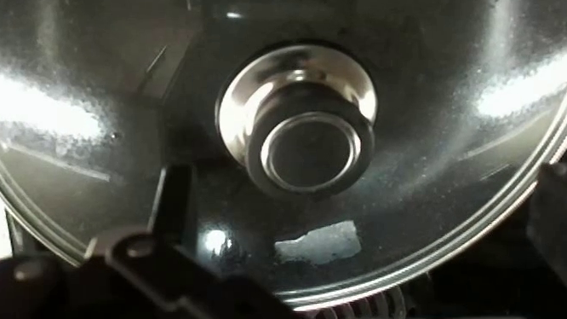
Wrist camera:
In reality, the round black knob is 1.7 inches wide.
